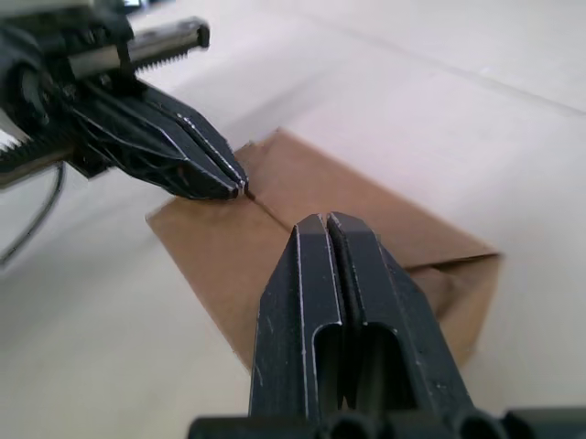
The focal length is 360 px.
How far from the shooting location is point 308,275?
66 mm

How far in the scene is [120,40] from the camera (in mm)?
134

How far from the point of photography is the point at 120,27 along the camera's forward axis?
13.3 centimetres

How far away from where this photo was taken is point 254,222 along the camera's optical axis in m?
0.124

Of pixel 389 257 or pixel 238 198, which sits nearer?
pixel 389 257

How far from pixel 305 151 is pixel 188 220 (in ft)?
0.170

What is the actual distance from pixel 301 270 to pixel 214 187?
62mm

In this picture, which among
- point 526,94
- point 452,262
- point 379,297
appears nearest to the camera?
point 379,297

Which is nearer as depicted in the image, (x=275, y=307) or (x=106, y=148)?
(x=275, y=307)

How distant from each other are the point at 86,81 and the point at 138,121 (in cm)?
2.8

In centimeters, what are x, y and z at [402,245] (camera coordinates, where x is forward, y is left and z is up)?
(10.1, -3.1, -0.9)

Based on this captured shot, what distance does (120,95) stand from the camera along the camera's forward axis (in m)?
0.134

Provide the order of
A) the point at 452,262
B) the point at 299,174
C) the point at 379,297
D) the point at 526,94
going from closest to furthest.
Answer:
the point at 379,297 → the point at 452,262 → the point at 299,174 → the point at 526,94

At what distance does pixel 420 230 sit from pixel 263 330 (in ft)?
0.200

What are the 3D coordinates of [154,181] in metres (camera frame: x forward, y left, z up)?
(0.132, 0.050, 0.012)

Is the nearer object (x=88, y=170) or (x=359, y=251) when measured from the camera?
(x=359, y=251)

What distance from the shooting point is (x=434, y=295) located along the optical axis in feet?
0.297

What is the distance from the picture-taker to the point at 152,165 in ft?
0.407

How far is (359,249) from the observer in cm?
7.2

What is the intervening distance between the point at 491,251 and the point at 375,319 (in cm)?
5.6

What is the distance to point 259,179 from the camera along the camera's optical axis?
0.134 meters

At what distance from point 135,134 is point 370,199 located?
0.082m

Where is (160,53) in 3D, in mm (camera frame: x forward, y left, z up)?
(152, 55, 69)
